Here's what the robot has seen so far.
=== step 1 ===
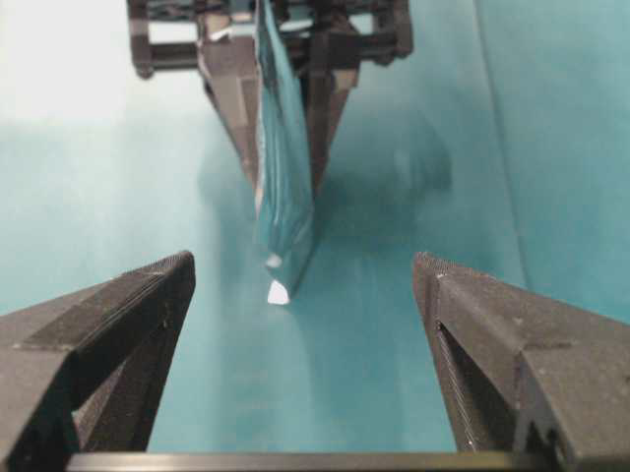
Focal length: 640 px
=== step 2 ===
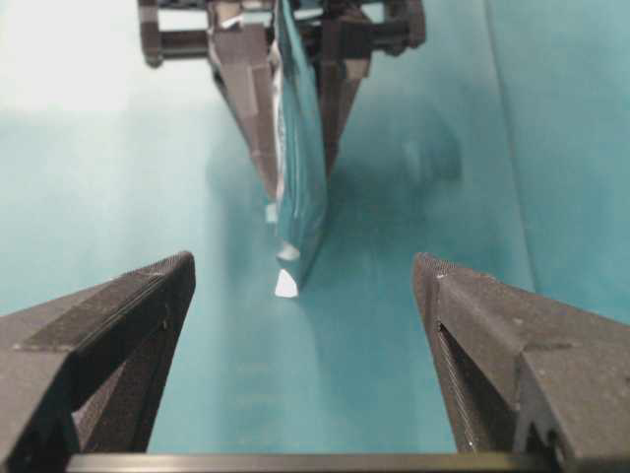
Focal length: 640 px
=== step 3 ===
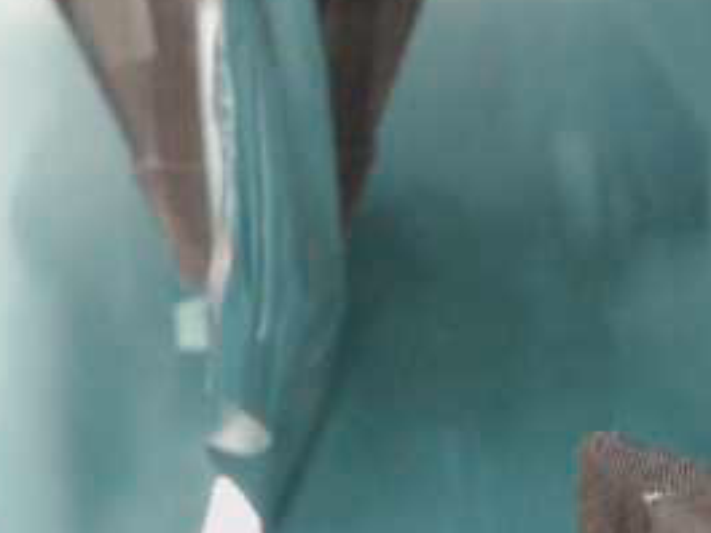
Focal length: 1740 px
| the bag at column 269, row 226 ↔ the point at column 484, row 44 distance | 23cm. |
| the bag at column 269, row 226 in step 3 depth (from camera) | 21cm. |
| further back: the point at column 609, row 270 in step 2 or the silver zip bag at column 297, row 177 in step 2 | The point at column 609, row 270 in step 2. |
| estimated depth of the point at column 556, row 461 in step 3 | 39cm. |
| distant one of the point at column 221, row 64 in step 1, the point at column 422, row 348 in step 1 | The point at column 422, row 348 in step 1. |
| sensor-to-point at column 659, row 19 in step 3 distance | 44cm. |
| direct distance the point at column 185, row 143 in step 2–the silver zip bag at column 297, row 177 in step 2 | 22cm. |
